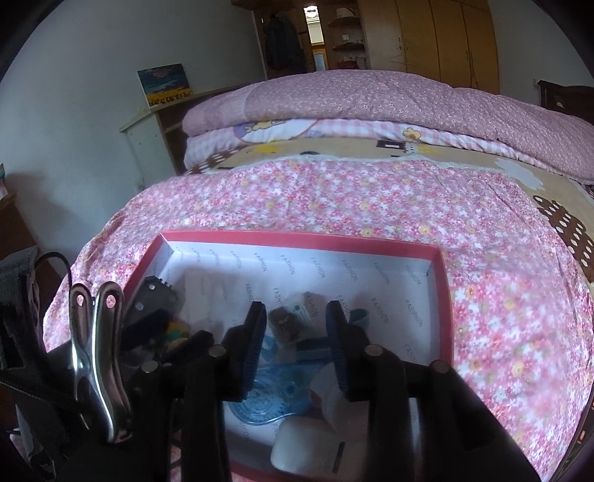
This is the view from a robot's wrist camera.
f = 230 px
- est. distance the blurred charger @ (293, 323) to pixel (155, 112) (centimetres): 139
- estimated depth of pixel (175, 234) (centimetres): 23
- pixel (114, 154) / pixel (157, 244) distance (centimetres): 144
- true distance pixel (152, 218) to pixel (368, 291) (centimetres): 41
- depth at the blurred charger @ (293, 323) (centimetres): 16
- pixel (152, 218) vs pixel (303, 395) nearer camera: pixel (303, 395)
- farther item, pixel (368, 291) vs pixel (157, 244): pixel (157, 244)
